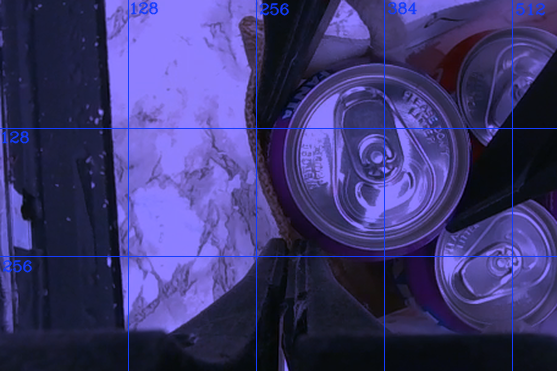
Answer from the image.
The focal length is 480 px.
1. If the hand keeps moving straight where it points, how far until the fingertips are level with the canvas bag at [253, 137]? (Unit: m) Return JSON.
{"value_m": 0.030}
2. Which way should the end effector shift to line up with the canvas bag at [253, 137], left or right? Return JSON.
{"value": "left"}
